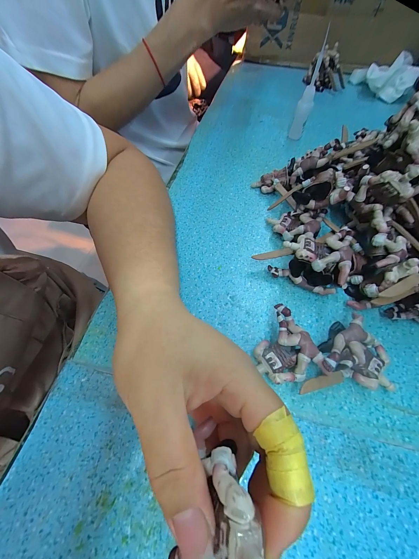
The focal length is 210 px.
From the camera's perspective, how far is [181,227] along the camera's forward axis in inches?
10.53

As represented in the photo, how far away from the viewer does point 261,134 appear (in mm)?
357

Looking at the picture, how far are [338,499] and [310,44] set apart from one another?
2.342 feet

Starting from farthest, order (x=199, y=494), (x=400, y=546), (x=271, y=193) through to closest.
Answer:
(x=271, y=193), (x=400, y=546), (x=199, y=494)

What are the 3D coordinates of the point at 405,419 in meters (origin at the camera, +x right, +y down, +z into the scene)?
(0.153, 0.109, 0.168)

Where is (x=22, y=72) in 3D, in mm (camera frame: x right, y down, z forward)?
(-131, -146, 151)

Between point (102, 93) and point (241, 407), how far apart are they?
41.1 cm

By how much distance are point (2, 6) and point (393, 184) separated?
42.0 centimetres

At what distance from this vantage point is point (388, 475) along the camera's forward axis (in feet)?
0.50

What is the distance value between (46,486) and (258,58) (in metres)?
0.76

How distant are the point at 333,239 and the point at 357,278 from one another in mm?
52

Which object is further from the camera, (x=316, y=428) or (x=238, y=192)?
(x=238, y=192)

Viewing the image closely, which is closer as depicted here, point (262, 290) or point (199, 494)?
point (199, 494)

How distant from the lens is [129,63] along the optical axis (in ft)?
0.96

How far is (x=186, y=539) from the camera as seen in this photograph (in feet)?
0.25

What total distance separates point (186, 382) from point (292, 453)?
0.167 feet

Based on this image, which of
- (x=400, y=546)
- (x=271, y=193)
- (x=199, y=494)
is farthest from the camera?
(x=271, y=193)

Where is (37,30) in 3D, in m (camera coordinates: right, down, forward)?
(-0.189, -0.273, 0.235)

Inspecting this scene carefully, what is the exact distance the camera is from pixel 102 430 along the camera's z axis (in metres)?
0.17

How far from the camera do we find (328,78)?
432 mm

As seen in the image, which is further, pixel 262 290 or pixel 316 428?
pixel 262 290

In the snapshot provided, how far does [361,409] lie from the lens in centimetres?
17.1

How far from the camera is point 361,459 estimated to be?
15.5cm
